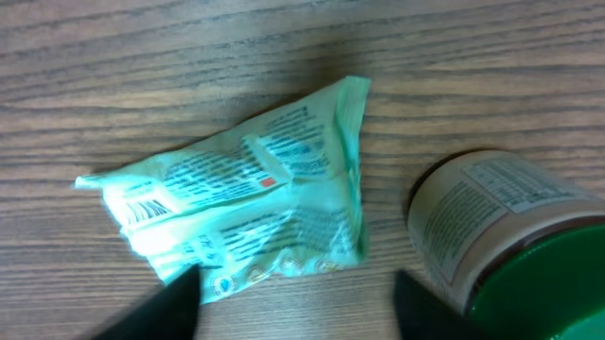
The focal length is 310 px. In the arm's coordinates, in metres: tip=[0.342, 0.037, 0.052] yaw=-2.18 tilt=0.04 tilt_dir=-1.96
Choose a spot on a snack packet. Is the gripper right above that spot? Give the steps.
Snack packet: pixel (238, 204)
Spot straight below the gripper: (296, 225)
Error right in the image ~ -0.023 m
Error up in the image ~ 0.007 m
Image right, in the arm's axes = (cos(yaw), sin(yaw)) = (cos(-2.18), sin(-2.18)) = (-0.572, -0.820)
Image up, in the arm's axes = (-sin(yaw), cos(yaw)) = (0.820, -0.572)
Move = error right * image right + error up * image up = -0.023 * (-0.572, -0.820) + 0.007 * (0.820, -0.572) = (0.019, 0.015) m
Target = tip + move = (0.342, 0.037) + (0.019, 0.015) = (0.361, 0.052) m
Distance to move = sqrt(0.019**2 + 0.015**2) = 0.024 m
Lined up (within 0.02 m)? 0.024 >= 0.02, so no
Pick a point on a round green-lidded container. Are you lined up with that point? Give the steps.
Round green-lidded container: pixel (539, 301)
Spot straight below the gripper: (296, 225)
Error right in the image ~ 0.061 m
Error up in the image ~ 0.009 m (as if seen from straight overhead; perspective puts the point's pixel below the landing spot)
Image right, in the arm's axes = (cos(yaw), sin(yaw)) = (cos(-2.18), sin(-2.18)) = (-0.572, -0.820)
Image up, in the arm's axes = (-sin(yaw), cos(yaw)) = (0.820, -0.572)
Move = error right * image right + error up * image up = 0.061 * (-0.572, -0.820) + 0.009 * (0.820, -0.572) = (-0.028, -0.055) m
Target = tip + move = (0.342, 0.037) + (-0.028, -0.055) = (0.314, -0.018) m
Distance to move = sqrt((-0.028)**2 + (-0.055)**2) = 0.062 m
Lined up (within 0.02 m)? 0.062 >= 0.02, so no
